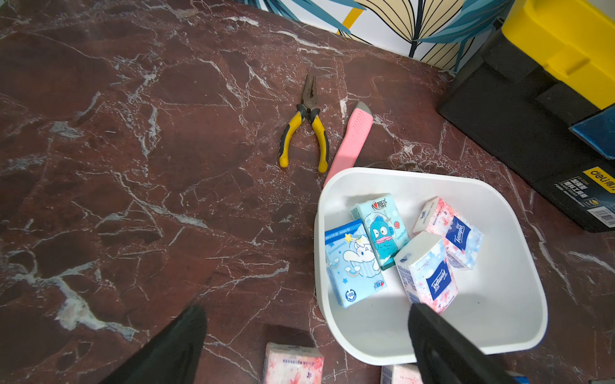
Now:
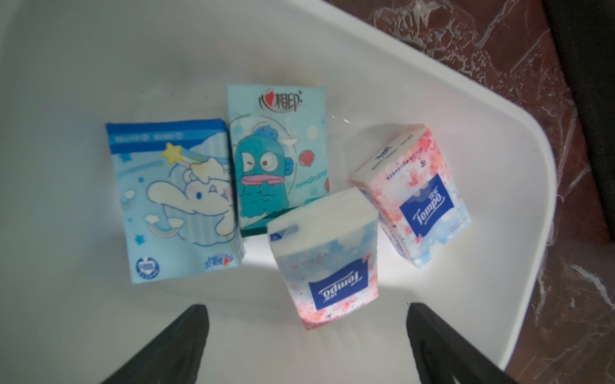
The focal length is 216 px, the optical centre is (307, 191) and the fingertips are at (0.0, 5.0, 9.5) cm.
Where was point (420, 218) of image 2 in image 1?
[458, 240]
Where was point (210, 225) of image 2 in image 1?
[370, 266]
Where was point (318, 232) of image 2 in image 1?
[422, 250]
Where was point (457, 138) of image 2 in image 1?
[454, 197]
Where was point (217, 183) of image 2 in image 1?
[367, 246]
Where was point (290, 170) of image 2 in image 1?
[393, 232]
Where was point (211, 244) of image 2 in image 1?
[373, 276]
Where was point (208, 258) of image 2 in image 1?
[374, 283]
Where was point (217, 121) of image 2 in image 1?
[359, 219]
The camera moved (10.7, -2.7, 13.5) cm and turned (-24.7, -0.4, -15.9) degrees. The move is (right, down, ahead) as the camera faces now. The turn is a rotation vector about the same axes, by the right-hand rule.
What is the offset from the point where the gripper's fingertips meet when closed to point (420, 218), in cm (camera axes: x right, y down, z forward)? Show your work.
Same point in image 1: (458, 240)
Lens distortion: small, but non-square pixels can throw off triangulation
Depth ≈ 13.9 cm
Right of the camera = (x - centre x) × depth / focal length = (420 - 307) × 13.9 / 216 = 7.3 cm
Down from the camera = (y - centre y) × depth / focal length = (218 - 191) × 13.9 / 216 = 1.7 cm
From the fingertips = (right, down, depth) - fingertips = (7.3, 1.7, 13.9) - (0.0, 5.0, 9.5) = (7.3, -3.3, 4.4) cm
Would closing now pinch that exact spot? no
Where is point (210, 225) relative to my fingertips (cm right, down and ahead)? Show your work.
Same point in image 1: (370, 266)
Lens distortion: small
Corrected for the turn = (370, 266) rotated by (24.7, 0.4, 15.9) degrees = (358, 185)
Shift in x = 358 - 210 = 148 px
Pixels from centre = 358 - 307 = 51 px
Depth = (focal length × move right - pixels from centre × move ahead) / shift = (216 × 10.7 - 51 × 13.5) / 148 = (2311.2 - 688.5) / 148 = 1622.7 / 148 = 11.0 cm
Right of the camera = (x - centre x) × depth / focal length = (210 - 307) × 11.0 / 216 = -4.9 cm
Down from the camera = (y - centre y) × depth / focal length = (225 - 191) × 11.0 / 216 = 1.7 cm
From the fingertips = (right, down, depth) - fingertips = (-4.9, 1.7, 11.0) - (0.0, 5.0, 9.5) = (-4.9, -3.3, 1.5) cm
Would closing now pinch that exact spot? no
